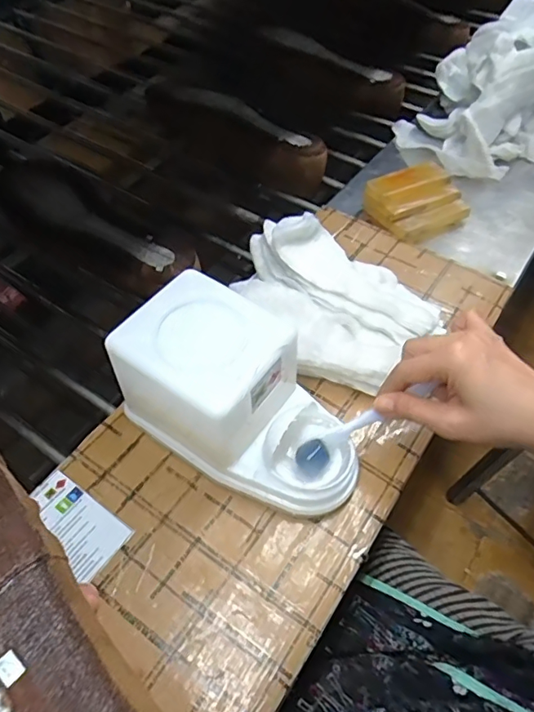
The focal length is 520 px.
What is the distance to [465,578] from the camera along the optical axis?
1129 mm

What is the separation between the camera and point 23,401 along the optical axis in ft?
2.685

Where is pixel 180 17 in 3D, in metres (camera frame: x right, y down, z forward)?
(-0.183, -0.721, 1.099)

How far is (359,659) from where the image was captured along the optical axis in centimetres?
42.9

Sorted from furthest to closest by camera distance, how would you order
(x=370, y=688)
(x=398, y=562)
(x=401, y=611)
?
(x=398, y=562)
(x=401, y=611)
(x=370, y=688)

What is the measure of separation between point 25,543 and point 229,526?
0.246 m

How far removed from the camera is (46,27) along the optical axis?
1.141 metres

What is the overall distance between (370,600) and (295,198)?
1.652 feet

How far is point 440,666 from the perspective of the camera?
1.306ft

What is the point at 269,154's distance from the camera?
2.238 ft

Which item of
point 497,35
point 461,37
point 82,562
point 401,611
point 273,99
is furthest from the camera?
point 461,37

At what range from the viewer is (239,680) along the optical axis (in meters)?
0.328

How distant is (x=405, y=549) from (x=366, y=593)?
77 millimetres

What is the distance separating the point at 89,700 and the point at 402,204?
0.566m

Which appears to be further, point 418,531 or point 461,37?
point 418,531

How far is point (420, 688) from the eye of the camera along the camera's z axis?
1.265 feet

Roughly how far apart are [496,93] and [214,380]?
555mm

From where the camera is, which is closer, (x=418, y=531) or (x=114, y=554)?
(x=114, y=554)

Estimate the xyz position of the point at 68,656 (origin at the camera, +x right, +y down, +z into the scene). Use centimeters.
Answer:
(-5.2, 7.9, 13.6)

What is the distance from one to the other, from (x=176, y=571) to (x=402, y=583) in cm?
23.6

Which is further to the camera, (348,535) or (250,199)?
(250,199)

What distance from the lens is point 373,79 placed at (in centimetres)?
82.5

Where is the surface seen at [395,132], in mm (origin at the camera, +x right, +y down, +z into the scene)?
(183, -318, 735)
